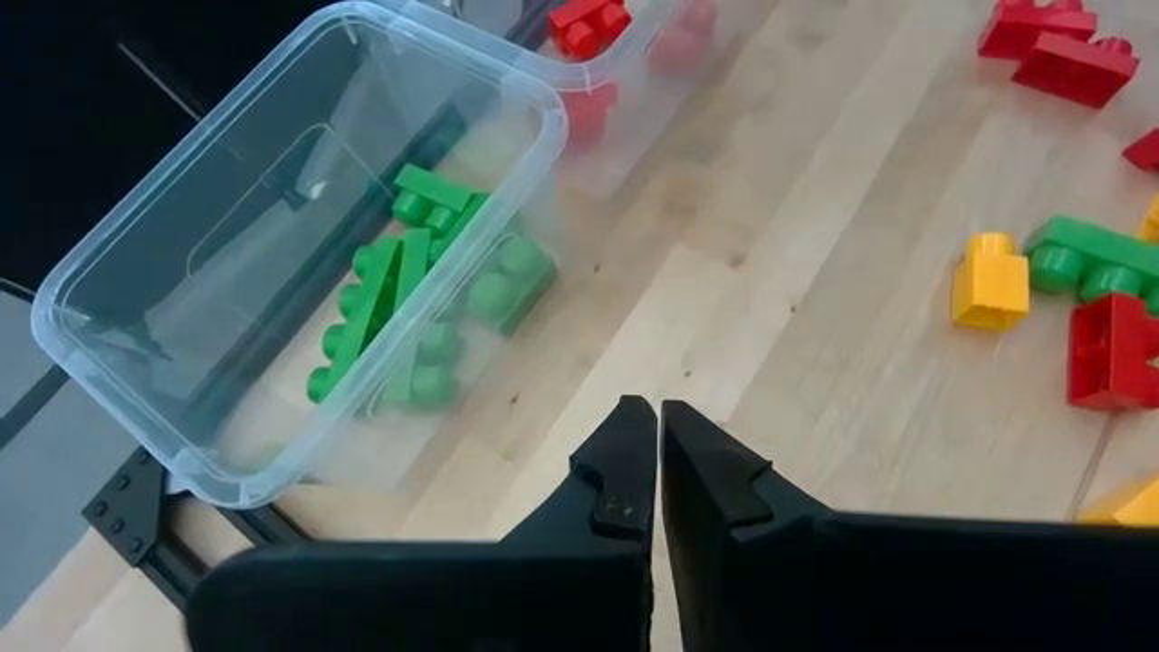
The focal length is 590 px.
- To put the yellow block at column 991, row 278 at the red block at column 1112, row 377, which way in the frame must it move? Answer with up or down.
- down
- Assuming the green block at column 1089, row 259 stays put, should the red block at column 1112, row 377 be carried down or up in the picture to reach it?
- up
